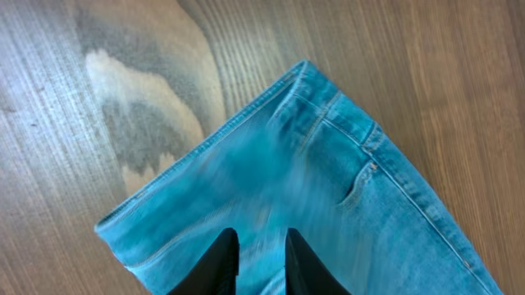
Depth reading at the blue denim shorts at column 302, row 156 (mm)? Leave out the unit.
237
